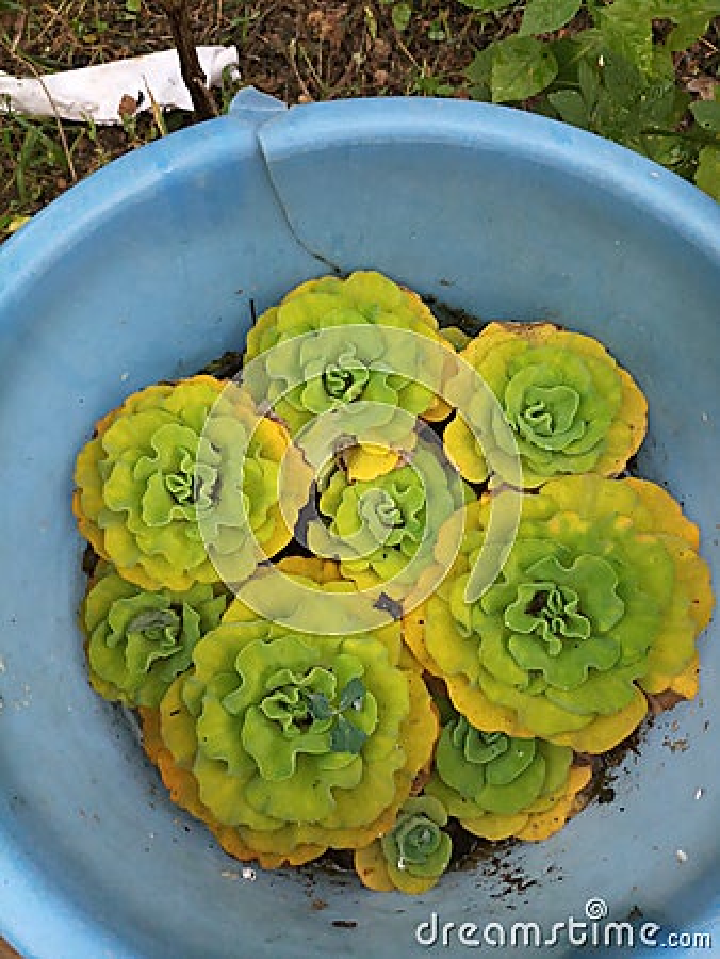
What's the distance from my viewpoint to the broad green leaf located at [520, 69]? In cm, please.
98.2 cm
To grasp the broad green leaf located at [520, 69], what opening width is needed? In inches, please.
1.6 in
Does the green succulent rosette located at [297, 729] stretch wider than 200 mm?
Nope
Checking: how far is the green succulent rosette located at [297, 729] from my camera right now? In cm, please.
79.7 cm
